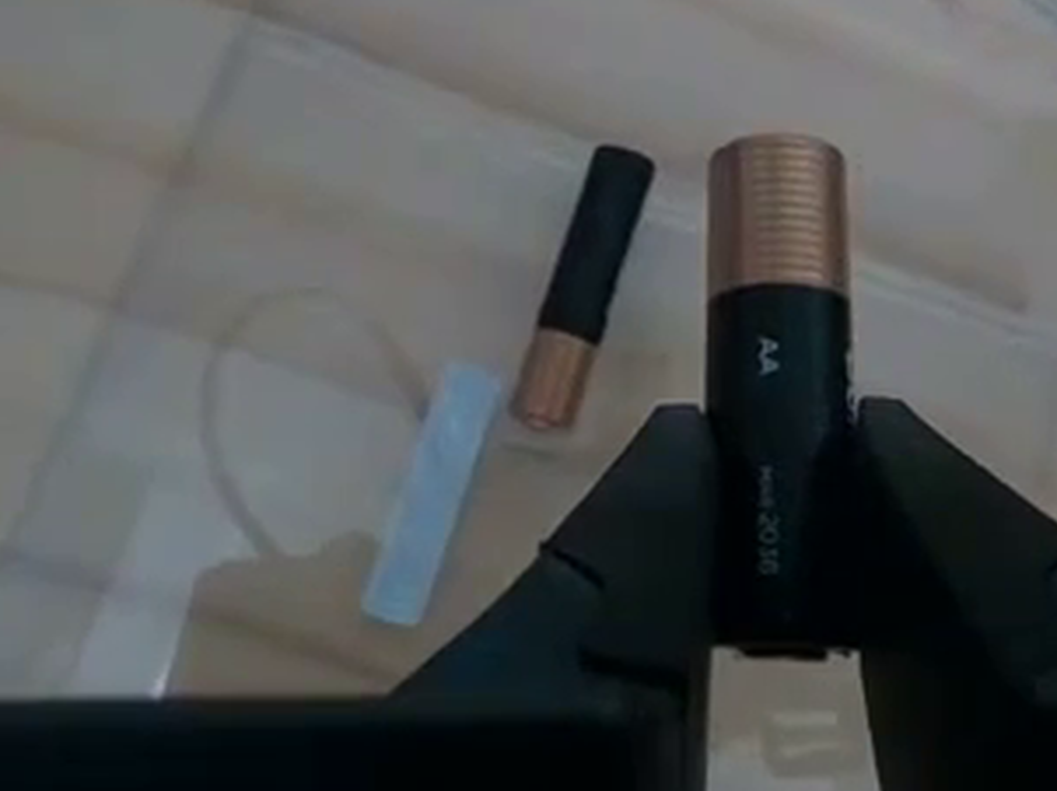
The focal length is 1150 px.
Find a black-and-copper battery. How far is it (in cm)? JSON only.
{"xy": [621, 173], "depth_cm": 17.6}
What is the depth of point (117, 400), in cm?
16.9
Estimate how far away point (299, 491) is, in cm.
16.9
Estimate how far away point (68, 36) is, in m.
0.18
